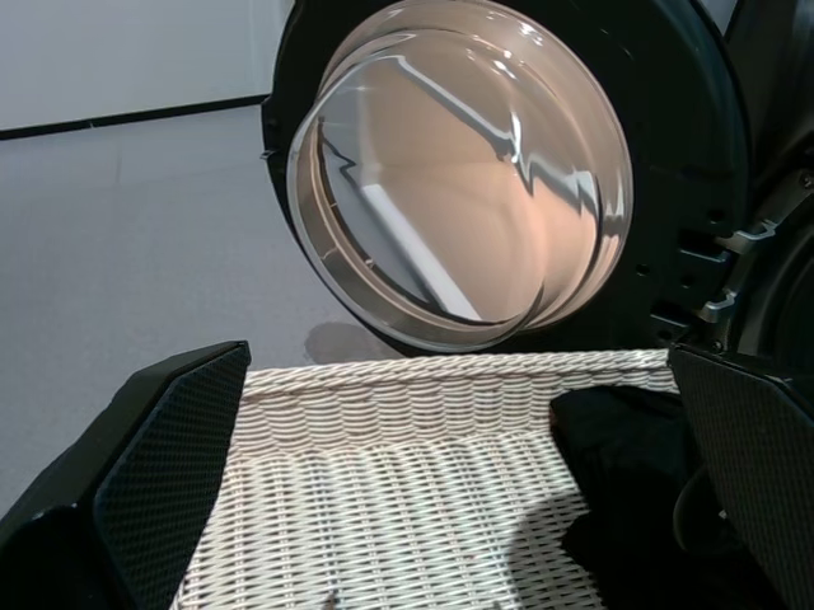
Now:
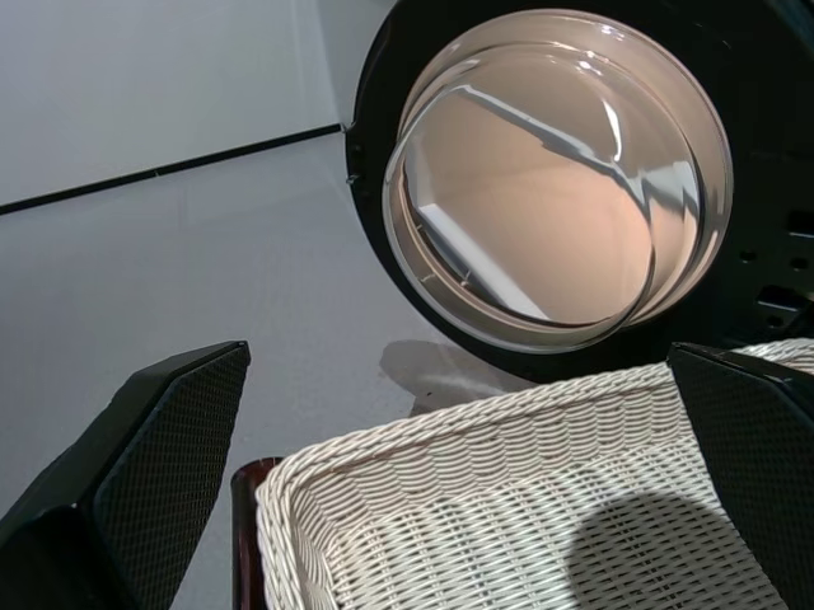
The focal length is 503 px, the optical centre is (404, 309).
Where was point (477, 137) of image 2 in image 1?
[386, 124]
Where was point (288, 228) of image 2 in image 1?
[223, 197]
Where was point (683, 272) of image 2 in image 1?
[583, 280]
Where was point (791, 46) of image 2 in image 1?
[685, 66]
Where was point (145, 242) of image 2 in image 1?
[66, 199]
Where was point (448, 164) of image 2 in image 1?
[356, 149]
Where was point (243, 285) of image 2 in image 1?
[169, 253]
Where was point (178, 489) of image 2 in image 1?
on the gripper
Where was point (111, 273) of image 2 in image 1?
[24, 230]
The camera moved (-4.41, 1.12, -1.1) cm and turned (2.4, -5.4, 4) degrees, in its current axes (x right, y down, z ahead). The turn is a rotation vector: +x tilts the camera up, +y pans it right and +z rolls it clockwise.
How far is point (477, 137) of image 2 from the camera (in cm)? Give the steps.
Match in image 1: (386, 124)
Lens distortion: small
With the camera's turn undone = (386, 124) rotated by (-2.4, 5.4, -4) degrees = (421, 148)
Shift in x = 421 - 477 = -56 px
Pixels from centre = 421 - 404 = 17 px
Depth = (focal length × move right - pixels from centre × move ahead) / shift = (503 × (-4.41) - 17 × (-1.1)) / (-56) = (-2218.23 - (-18.7)) / (-56) = -2199.53 / (-56) = 39.3 cm
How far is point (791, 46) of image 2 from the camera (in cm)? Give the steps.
Match in image 1: (685, 66)
Lens distortion: small
With the camera's turn undone = (685, 66) rotated by (-2.4, 5.4, -4) degrees = (726, 57)
Shift in x = 726 - 791 = -65 px
Pixels from centre = 726 - 404 = 322 px
Depth = (focal length × move right - pixels from centre × move ahead) / shift = (503 × (-4.41) - 322 × (-1.1)) / (-65) = (-2218.23 - (-354.2)) / (-65) = -1864.03 / (-65) = 28.7 cm
